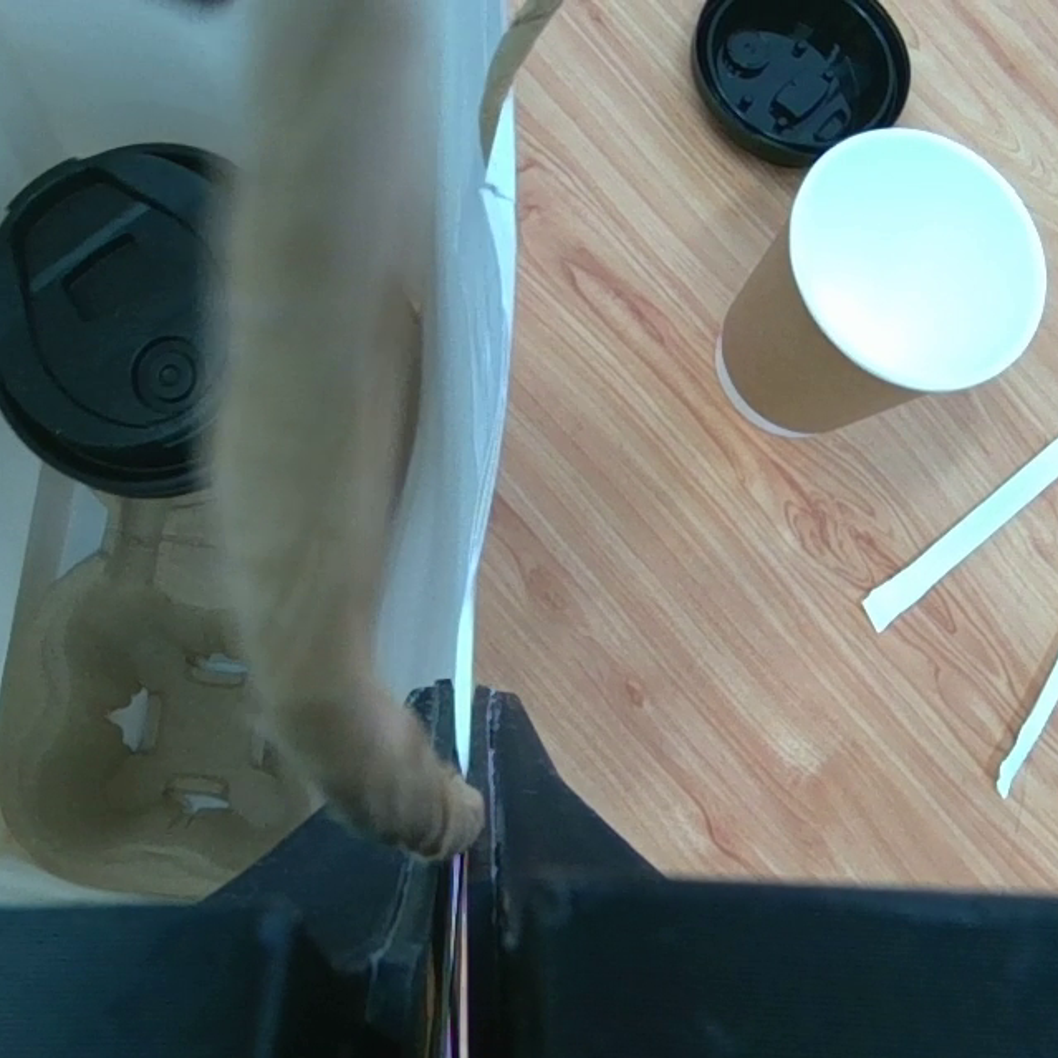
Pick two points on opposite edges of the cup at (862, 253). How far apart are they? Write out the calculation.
Real size: about 8.5 cm
Edge pixels: (831, 148), (907, 400)
Size in pixels = sqrt((907 - 831)^2 + (400 - 148)^2) = 263 px
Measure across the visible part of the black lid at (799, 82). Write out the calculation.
Real size: about 8.8 cm
Edge pixels: (697, 82), (908, 82)
Size in pixels = 908 - 697 = 211 px
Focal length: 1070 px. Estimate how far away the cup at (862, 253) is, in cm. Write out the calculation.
Distance from the camera = focal length * real size / size in pixels = 1070 * 8.5 / 263 = 34.6 cm
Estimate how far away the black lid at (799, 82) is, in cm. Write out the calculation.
Distance from the camera = focal length * real size / size in pixels = 1070 * 8.8 / 211 = 44.6 cm
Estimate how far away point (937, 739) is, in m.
0.408
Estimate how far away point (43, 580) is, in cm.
32.3
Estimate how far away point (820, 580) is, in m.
0.412
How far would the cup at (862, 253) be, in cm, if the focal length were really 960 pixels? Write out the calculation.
Distance from the camera = focal length * real size / size in pixels = 960 * 8.5 / 263 = 31.0 cm
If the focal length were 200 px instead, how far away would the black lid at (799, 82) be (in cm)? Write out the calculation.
Distance from the camera = focal length * real size / size in pixels = 200 * 8.8 / 211 = 8.3 cm
